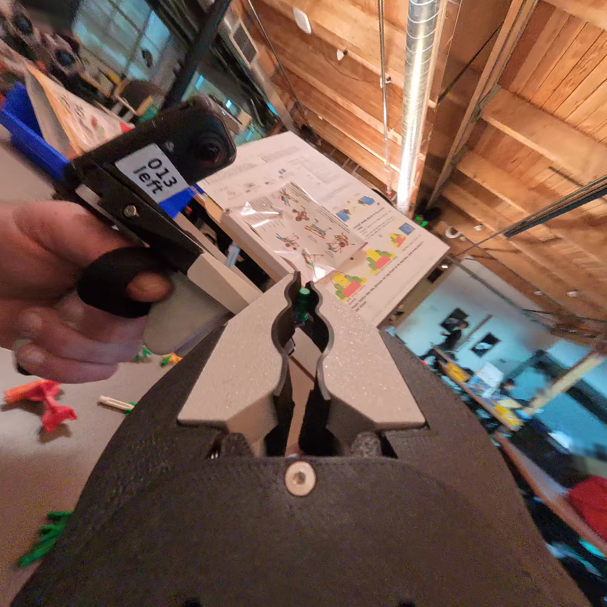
Prompt: Would you say pixel x=487, y=76 or pixel x=377, y=244 is farther from the camera?
Response: pixel x=487, y=76

Prompt: what's the real distance pixel x=418, y=161 to pixel x=403, y=59
(in cm) A rough figure will do. Say it as you would aloud.
Response: one hundred thirty centimetres

Prompt: the depth at pixel x=79, y=321? (in cm) A rough figure will do. Say it as you would aloud.
Response: fourteen centimetres

Prompt: Which is closer to where the photo was taken from, pixel x=538, y=213 or pixel x=418, y=161?
Response: pixel x=538, y=213

Prompt: Length of the straight line joining pixel x=579, y=117 and pixel x=487, y=76? (in cm) A rough figure will do. Say it as you would aloud.
Response: one hundred sixteen centimetres

Prompt: Say the depth of pixel x=579, y=117. (in cm) A rough figure will do. Say it as you would aloud.
Response: two hundred forty-nine centimetres

Prompt: Please determine how far apart pixel x=538, y=213 and pixel x=377, y=244 are. (in cm) A rough figure will do. Say it as you would aloud.
Response: four hundred thirty-two centimetres

Prompt: What's the depth of pixel x=403, y=59 in this frame? (in cm) A rough figure will do. Say it as you would aloud.
Response: three hundred centimetres

